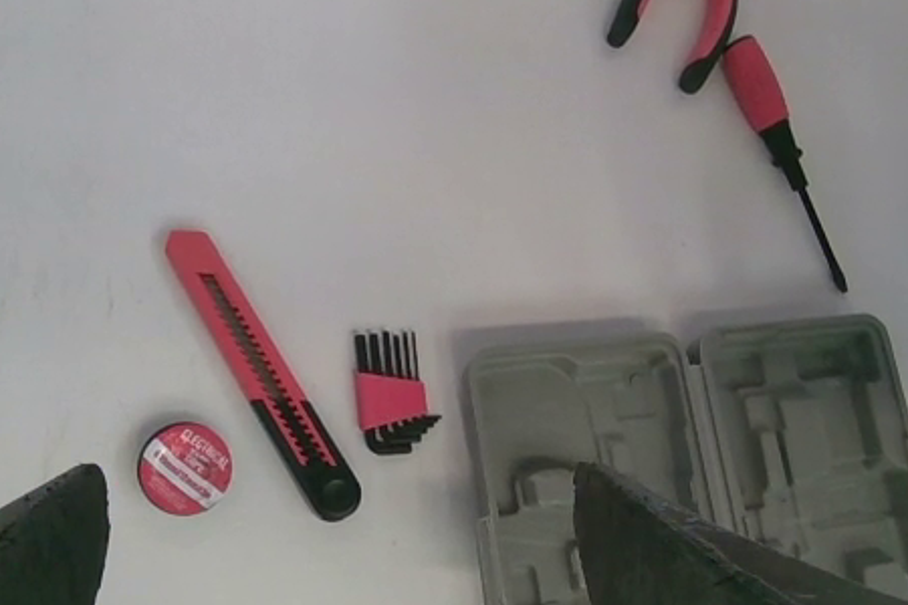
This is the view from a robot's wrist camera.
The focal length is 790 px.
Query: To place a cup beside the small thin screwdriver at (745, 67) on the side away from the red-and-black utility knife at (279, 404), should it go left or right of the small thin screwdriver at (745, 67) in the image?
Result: right
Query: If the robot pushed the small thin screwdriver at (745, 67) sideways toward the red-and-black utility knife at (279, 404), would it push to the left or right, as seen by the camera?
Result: left
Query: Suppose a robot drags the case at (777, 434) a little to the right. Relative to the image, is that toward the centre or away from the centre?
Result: away from the centre
